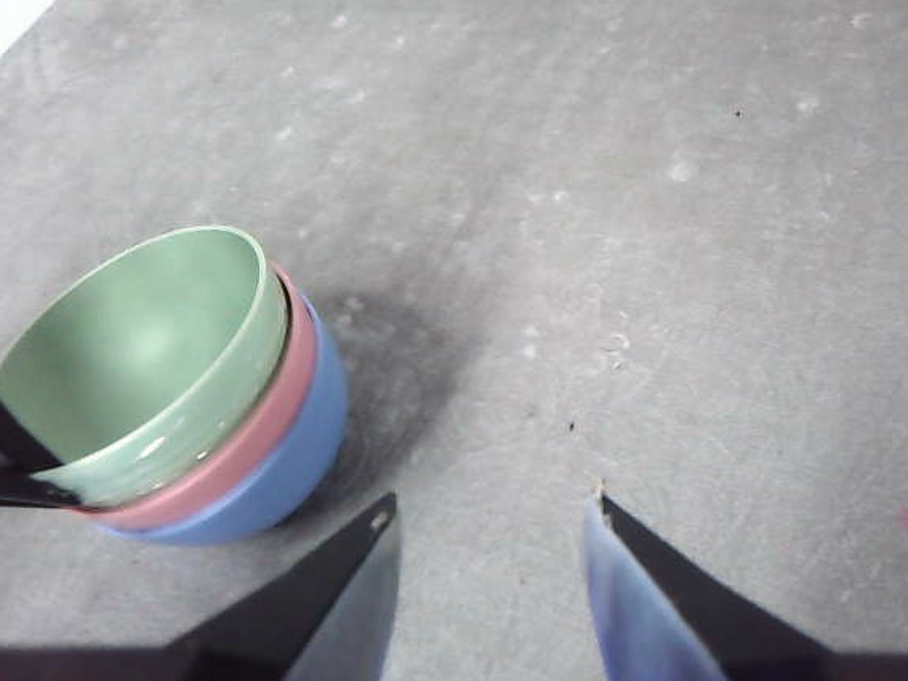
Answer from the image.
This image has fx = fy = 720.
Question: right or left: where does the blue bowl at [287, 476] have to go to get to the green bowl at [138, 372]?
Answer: left

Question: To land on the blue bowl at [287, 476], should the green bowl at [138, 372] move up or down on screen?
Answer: down

